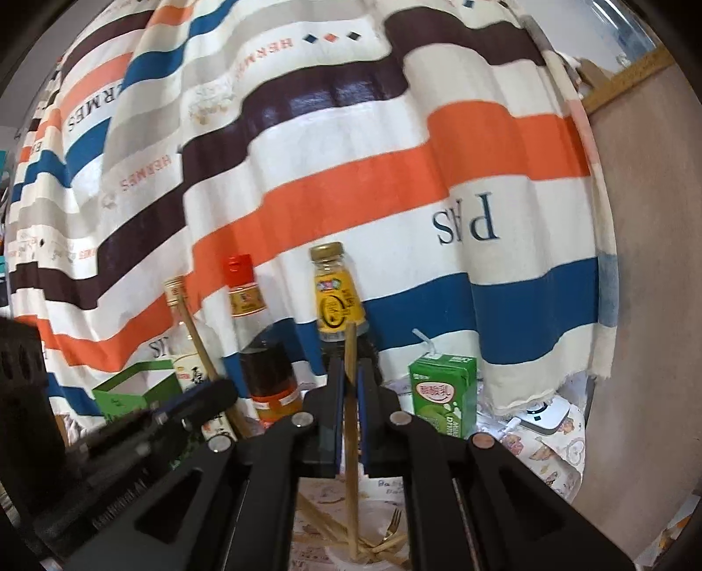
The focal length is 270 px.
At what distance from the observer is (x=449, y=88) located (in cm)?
15.0

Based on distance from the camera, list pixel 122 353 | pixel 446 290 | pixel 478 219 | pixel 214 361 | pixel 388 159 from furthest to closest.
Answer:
1. pixel 122 353
2. pixel 214 361
3. pixel 446 290
4. pixel 388 159
5. pixel 478 219

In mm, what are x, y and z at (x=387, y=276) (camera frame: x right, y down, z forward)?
(39, -21, 271)

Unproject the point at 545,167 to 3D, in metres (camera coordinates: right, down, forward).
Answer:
(0.169, -0.111, 0.165)

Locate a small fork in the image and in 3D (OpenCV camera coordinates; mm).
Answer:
(393, 525), at (50, 259, 219)

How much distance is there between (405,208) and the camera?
0.256 meters

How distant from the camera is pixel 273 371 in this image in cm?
27.9

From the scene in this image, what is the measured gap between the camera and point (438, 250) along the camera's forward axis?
0.264m

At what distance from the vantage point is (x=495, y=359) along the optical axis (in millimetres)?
186

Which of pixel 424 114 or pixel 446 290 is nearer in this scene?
pixel 424 114

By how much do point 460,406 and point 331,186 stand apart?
0.248 m

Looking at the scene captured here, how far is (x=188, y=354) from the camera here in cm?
27.6

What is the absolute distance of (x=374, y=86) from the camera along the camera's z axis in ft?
0.736

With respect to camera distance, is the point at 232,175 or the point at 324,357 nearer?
the point at 324,357

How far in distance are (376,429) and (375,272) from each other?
0.667 feet

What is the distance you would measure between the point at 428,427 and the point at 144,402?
0.330 m

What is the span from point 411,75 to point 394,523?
452 millimetres

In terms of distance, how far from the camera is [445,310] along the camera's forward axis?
0.275 metres
